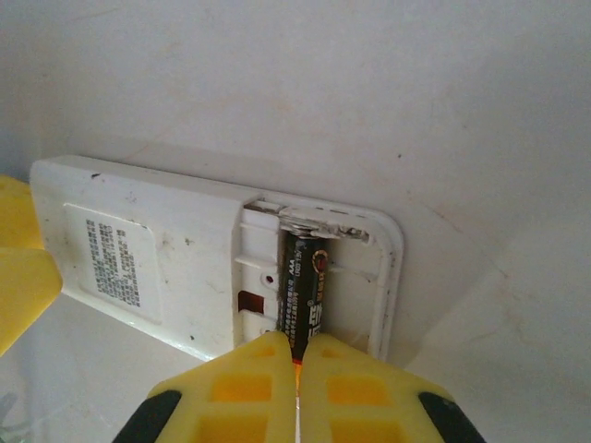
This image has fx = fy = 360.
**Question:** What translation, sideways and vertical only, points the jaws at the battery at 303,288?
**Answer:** 0.001 m to the right; 0.022 m up

